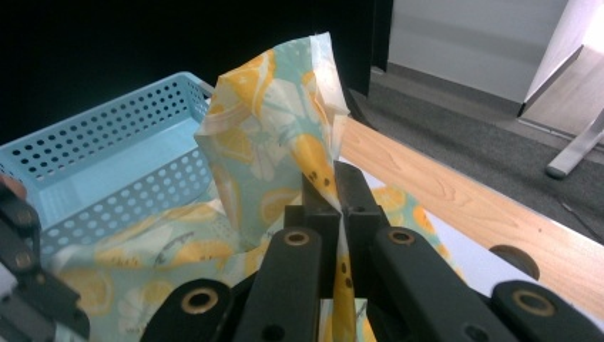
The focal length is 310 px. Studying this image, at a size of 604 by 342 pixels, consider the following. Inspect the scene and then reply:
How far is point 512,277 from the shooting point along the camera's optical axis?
0.30 metres

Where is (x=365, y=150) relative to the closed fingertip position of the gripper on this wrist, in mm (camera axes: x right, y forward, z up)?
(90, 366, 38)

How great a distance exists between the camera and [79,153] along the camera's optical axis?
0.47 metres

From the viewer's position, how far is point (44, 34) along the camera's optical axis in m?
0.71

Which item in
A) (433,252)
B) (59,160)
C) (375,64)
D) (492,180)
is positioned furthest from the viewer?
(375,64)

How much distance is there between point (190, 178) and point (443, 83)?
1.60 meters

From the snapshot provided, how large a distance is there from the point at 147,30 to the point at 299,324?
40.21 inches

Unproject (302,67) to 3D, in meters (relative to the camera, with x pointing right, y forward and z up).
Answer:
(0.000, 0.114, 0.038)

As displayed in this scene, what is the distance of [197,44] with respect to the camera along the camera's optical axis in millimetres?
1005

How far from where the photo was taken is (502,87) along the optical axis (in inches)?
56.51

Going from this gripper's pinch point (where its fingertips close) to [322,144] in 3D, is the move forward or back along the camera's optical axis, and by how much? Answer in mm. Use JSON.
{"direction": "back", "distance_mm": 18}

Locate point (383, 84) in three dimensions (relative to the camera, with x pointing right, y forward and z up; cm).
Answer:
(47.2, 177.0, 49.1)

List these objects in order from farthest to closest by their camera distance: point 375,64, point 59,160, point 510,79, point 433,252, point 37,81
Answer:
point 375,64 > point 510,79 > point 37,81 > point 59,160 > point 433,252

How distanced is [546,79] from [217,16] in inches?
60.35

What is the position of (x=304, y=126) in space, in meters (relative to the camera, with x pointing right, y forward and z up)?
(0.001, 0.097, 0.014)

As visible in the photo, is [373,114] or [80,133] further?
[373,114]

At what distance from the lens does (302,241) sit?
0.07 meters

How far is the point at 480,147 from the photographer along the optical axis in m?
1.32

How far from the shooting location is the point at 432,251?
2.60 inches

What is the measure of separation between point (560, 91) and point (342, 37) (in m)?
1.17

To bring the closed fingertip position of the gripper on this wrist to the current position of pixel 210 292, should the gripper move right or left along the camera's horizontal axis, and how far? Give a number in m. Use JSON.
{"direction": "left", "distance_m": 0.026}

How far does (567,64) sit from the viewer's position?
1673 mm

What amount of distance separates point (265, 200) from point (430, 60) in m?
1.75

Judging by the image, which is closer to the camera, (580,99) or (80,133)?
(80,133)

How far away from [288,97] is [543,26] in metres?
1.56

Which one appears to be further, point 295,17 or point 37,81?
point 295,17

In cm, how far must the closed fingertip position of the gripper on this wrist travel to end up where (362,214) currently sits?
3.5
